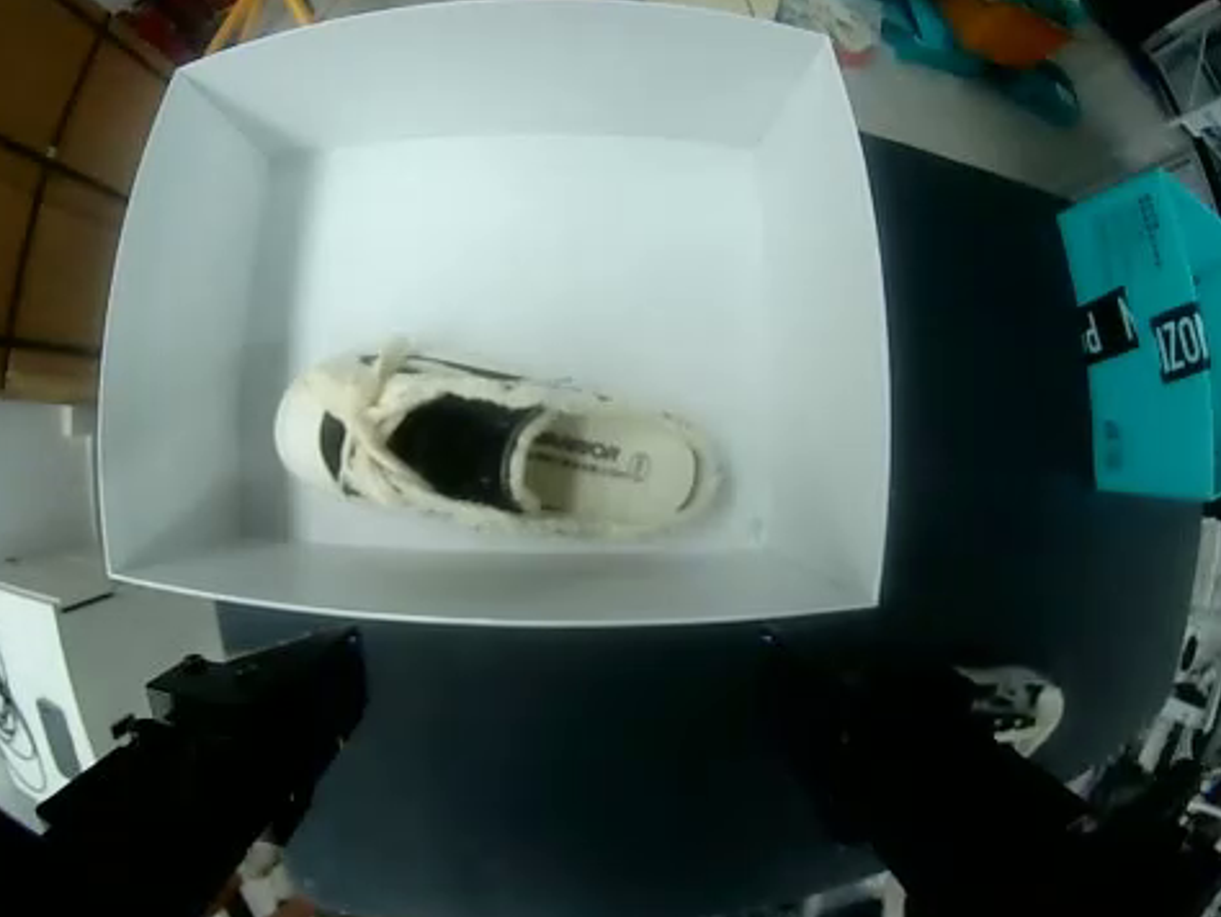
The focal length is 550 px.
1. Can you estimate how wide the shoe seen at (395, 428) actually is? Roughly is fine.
The shoe seen at (395, 428) is roughly 3 inches across.
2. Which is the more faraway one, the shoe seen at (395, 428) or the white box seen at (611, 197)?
Between the shoe seen at (395, 428) and the white box seen at (611, 197), the object deeper in the scene is the white box.
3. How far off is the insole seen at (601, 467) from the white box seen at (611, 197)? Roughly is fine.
distance from the white box seen at (611, 197) to the insole seen at (601, 467) is roughly 7 inches
